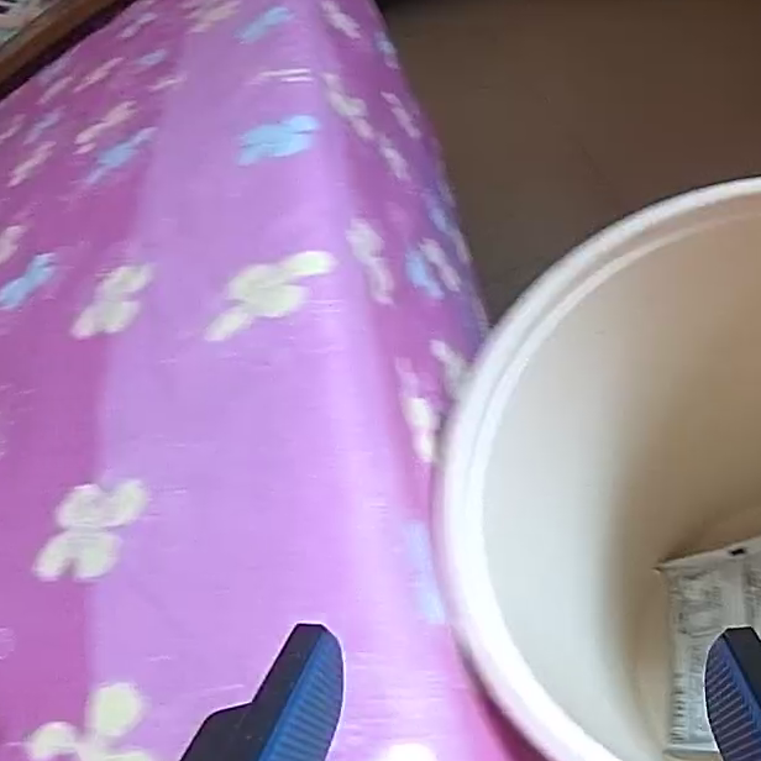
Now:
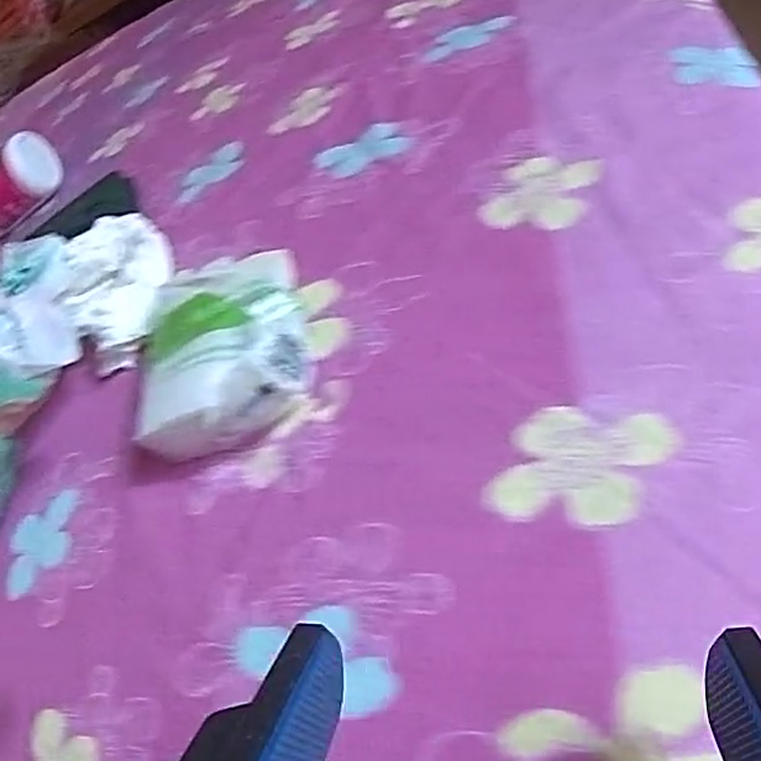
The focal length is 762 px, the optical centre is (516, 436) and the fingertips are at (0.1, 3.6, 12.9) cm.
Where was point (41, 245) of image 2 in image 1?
out of view
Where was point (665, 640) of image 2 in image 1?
[116, 664]
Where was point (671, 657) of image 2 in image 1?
[119, 677]
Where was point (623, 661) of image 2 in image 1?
[93, 682]
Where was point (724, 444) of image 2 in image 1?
[174, 496]
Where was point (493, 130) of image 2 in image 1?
[103, 246]
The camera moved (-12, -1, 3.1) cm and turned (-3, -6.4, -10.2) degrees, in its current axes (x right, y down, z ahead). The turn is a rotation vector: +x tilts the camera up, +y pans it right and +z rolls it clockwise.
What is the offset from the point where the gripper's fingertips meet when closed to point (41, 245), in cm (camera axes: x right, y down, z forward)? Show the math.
In image 1: out of view, so can't triangulate
Depth ≈ 25.3 cm
Right of the camera ≈ -18.9 cm
Down from the camera ≈ -7.6 cm
From the fingertips = (right, down, depth) − fingertips = (-18.9, -7.6, 25.3) − (0.1, 3.6, 12.9) = (-19.0, -11.2, 12.4) cm
Between the fingers? no
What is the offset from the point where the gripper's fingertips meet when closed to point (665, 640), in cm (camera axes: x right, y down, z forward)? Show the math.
In image 1: (116, 664)
Lens distortion: too large to triangulate
Depth ≈ 14.9 cm
Right of the camera = (x − centre x) × depth ÷ focal length = (665 − 516) × 14.9 ÷ 762 = 2.9 cm
Down from the camera = (y − centre y) × depth ÷ focal length = (640 − 436) × 14.9 ÷ 762 = 4.0 cm
From the fingertips = (right, down, depth) − fingertips = (2.9, 4.0, 14.9) − (0.1, 3.6, 12.9) = (2.8, 0.4, 2.0) cm
Between the fingers? no
